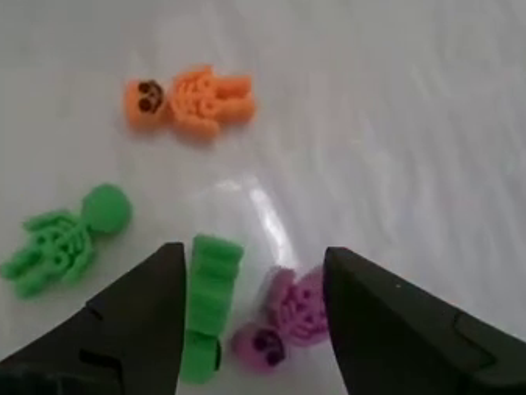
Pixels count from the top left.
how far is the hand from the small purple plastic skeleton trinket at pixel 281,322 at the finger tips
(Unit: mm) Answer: about 18mm
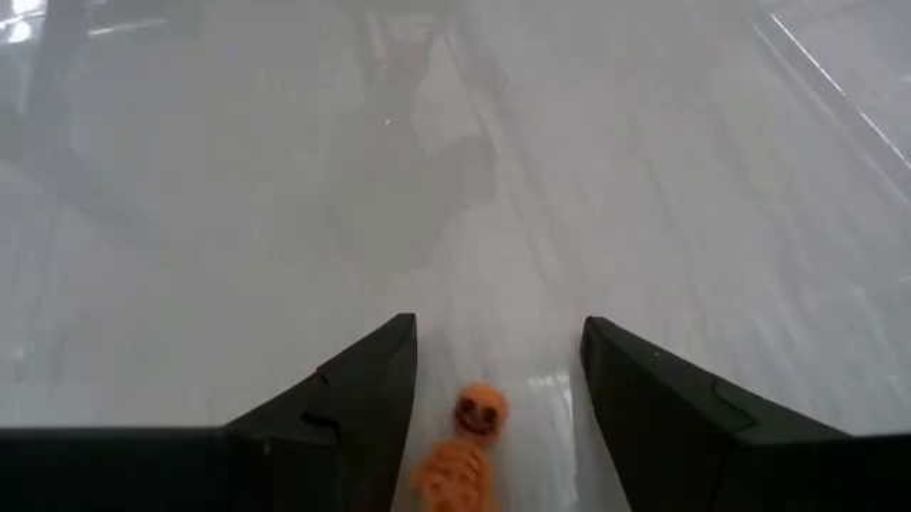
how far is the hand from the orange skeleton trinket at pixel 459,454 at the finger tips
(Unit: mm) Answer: about 28mm
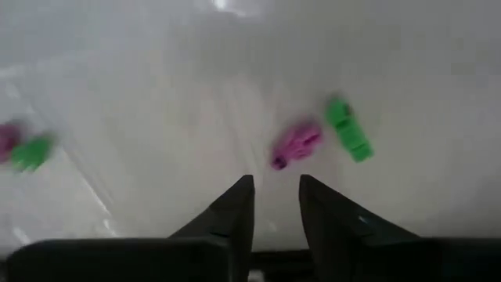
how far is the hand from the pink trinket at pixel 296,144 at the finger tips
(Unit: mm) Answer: about 30mm
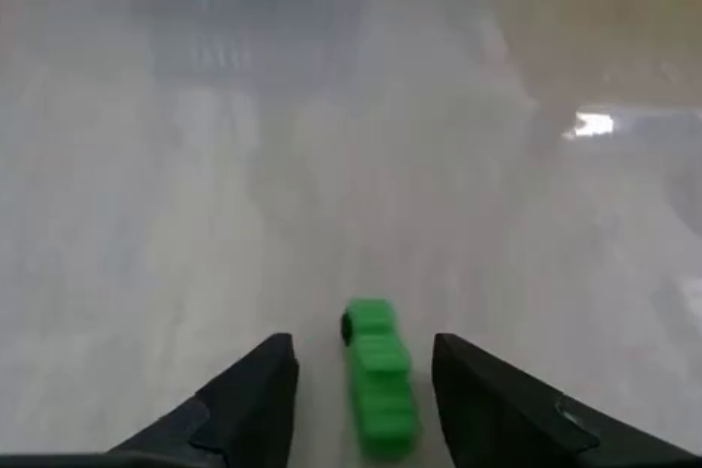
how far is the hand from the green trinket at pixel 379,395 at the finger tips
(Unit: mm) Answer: about 10mm
